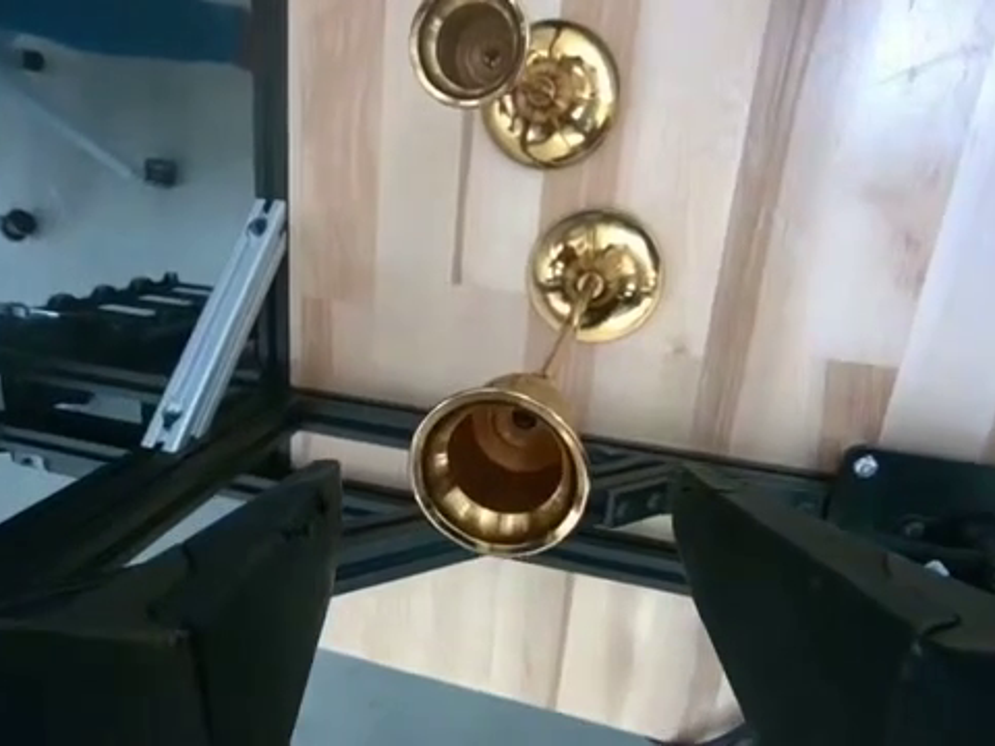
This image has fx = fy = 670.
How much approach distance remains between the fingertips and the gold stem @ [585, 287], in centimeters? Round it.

About 23 centimeters.

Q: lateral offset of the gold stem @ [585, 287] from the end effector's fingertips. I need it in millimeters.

Right 57 millimeters.

